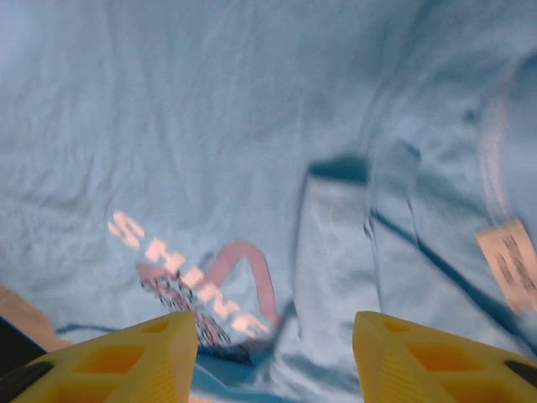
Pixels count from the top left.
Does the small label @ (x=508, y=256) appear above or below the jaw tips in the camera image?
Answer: above
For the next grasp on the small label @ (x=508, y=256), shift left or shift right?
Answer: right
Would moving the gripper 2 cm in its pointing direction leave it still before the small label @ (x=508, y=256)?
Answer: yes
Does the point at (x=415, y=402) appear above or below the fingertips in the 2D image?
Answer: below
